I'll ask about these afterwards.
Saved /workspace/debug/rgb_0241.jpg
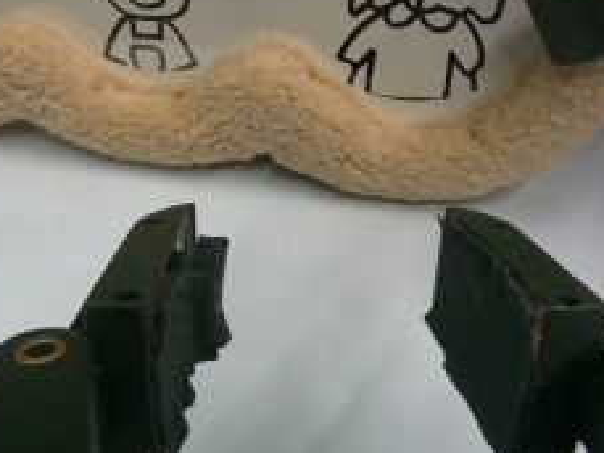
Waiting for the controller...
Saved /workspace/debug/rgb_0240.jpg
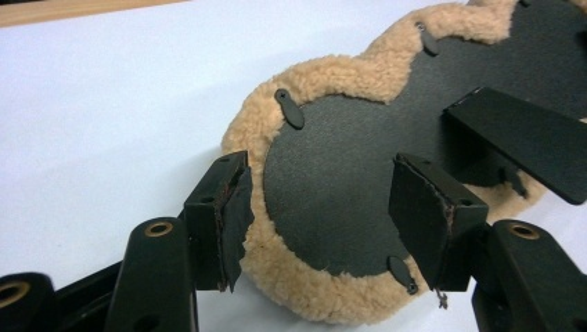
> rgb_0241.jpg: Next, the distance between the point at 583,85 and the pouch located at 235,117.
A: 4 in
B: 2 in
A
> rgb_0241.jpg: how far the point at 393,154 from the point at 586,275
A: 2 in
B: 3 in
B
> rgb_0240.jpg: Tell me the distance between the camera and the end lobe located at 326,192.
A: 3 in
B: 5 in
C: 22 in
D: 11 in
B
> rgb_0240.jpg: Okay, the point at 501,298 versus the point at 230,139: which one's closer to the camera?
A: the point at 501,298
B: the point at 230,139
A
